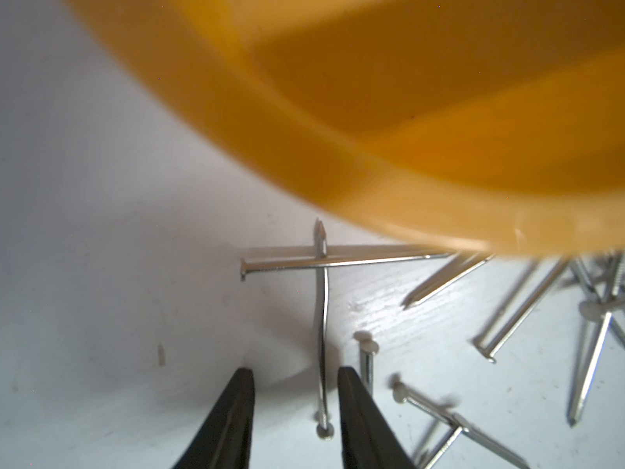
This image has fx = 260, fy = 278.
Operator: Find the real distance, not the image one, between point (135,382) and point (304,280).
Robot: Estimated: 0.063 meters.
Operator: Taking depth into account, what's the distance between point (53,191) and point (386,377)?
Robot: I get 0.116 meters.
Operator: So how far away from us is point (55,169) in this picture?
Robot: I'd say 0.067 meters.
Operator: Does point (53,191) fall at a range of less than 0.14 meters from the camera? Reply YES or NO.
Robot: YES
